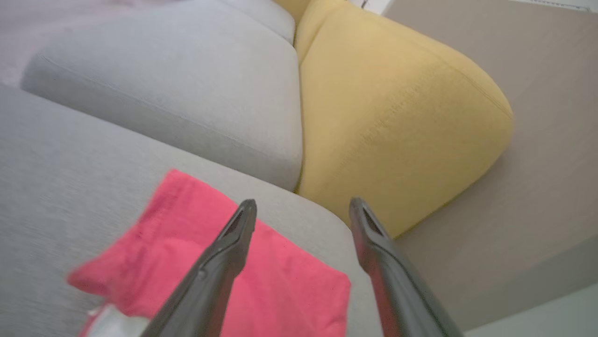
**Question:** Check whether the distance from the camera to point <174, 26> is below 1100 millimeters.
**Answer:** yes

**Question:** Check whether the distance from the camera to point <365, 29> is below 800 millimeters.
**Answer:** yes

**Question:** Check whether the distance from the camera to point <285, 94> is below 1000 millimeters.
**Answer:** yes

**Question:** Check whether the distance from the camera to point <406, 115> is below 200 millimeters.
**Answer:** no

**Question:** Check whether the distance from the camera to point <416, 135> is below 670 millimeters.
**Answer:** yes

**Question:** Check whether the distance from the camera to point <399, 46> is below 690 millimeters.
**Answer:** yes

